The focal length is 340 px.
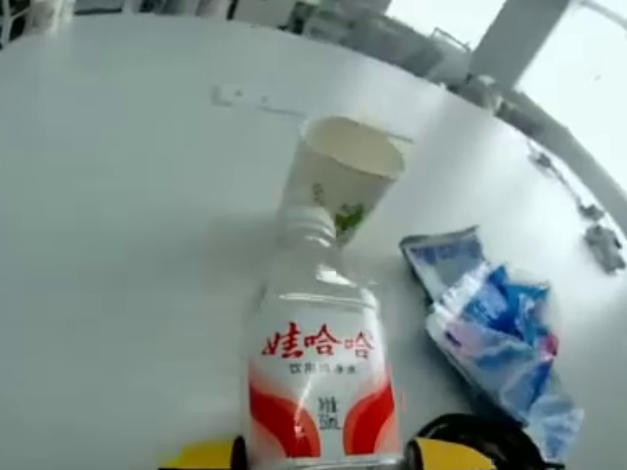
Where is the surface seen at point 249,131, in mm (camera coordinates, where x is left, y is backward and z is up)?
(65, -342, 109)

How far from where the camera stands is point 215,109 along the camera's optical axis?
358 millimetres

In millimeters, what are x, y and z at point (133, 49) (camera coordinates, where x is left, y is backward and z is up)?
(294, -456, 325)

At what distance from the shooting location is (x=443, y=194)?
15.90 inches

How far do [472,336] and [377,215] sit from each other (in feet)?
0.492

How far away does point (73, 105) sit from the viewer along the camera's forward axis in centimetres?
28.9

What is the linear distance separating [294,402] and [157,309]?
11.5 cm

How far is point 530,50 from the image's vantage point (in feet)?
6.858

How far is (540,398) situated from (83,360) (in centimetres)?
32.0

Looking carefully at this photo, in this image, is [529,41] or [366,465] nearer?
[366,465]

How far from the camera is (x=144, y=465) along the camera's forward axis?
11.1cm

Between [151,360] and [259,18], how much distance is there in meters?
3.104

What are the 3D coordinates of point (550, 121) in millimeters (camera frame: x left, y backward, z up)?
(-1722, -2019, 928)

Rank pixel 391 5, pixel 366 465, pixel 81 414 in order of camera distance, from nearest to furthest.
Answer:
1. pixel 366 465
2. pixel 81 414
3. pixel 391 5

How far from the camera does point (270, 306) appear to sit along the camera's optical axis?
11.2cm

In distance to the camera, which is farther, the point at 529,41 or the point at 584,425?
the point at 529,41

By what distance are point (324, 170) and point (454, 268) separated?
0.512 feet

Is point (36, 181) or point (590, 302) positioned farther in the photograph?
point (590, 302)

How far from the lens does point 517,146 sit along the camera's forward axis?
0.996 meters

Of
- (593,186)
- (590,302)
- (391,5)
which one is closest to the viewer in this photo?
(590,302)

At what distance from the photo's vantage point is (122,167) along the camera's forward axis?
0.793 feet

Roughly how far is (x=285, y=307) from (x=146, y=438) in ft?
0.305

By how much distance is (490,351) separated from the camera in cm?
18.0
